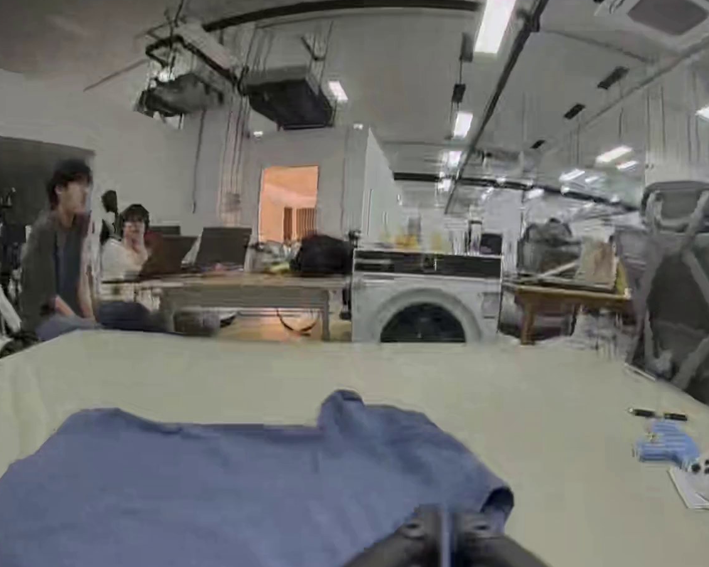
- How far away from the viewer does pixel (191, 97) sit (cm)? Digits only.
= 516.3
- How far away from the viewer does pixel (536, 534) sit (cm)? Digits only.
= 24.9
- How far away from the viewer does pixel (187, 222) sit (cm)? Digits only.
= 598.0
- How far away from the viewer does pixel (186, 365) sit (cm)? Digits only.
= 82.1
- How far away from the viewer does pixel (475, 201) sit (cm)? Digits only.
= 819.5
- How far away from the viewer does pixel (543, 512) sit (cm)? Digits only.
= 27.8
